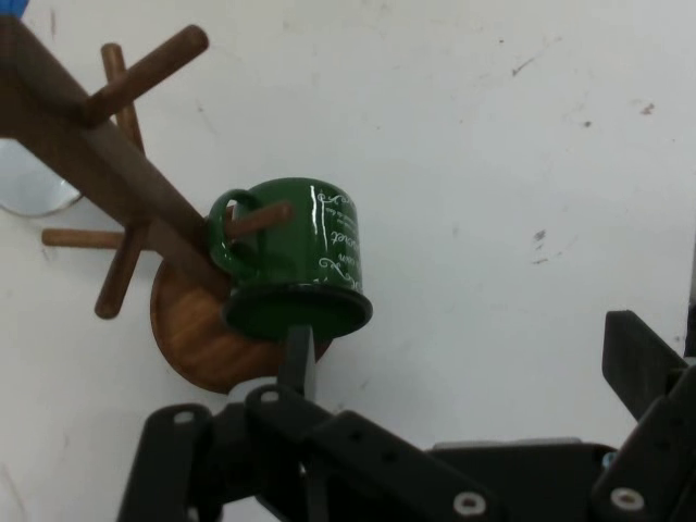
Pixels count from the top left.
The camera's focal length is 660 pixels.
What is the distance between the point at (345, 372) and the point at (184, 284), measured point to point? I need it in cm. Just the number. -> 13.3
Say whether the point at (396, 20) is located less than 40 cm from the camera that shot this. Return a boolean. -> false
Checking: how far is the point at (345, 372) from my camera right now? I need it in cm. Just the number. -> 46.9
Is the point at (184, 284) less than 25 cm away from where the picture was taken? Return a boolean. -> false
